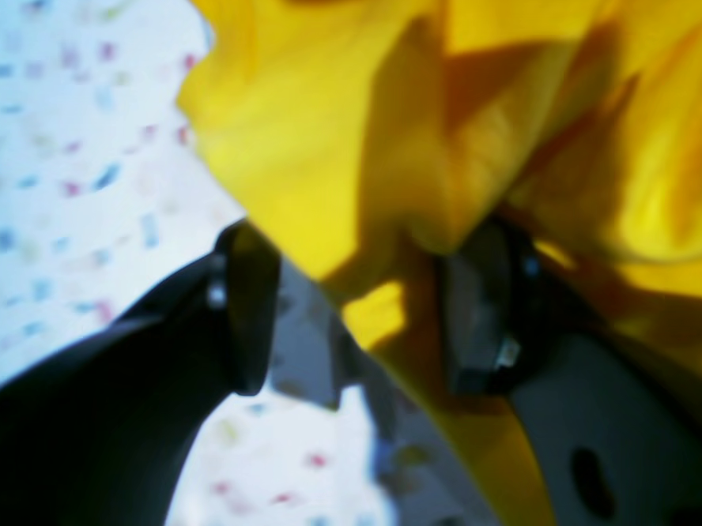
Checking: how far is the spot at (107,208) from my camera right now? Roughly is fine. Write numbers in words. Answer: nineteen centimetres
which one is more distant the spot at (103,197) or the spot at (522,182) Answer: the spot at (103,197)
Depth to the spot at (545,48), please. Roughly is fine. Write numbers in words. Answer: ten centimetres
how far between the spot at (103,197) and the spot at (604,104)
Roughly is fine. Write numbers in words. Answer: nineteen centimetres
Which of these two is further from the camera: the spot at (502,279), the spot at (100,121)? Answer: the spot at (100,121)
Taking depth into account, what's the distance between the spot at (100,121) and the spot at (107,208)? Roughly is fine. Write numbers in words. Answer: four centimetres
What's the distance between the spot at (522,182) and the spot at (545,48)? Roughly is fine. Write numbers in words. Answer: three centimetres
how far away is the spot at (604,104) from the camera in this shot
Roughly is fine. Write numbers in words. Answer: ten centimetres
